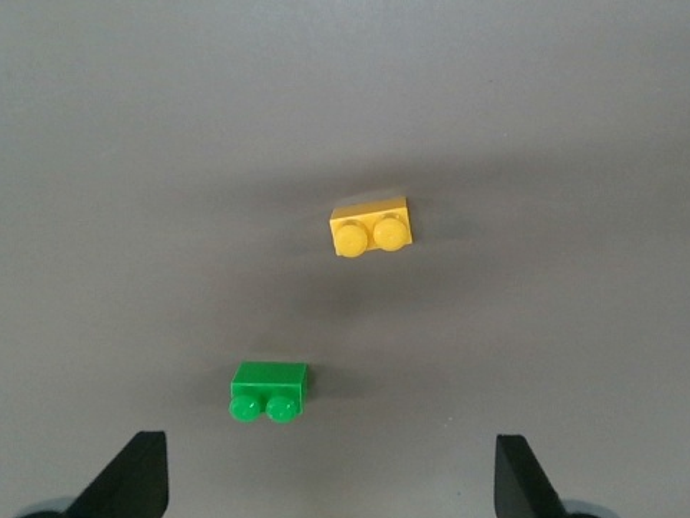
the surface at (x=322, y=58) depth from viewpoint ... 434 mm
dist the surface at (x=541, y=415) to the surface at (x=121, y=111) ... 469 mm
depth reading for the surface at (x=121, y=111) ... 456 mm
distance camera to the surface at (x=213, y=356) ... 531 mm
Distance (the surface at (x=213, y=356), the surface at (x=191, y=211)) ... 141 mm
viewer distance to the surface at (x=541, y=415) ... 536 mm
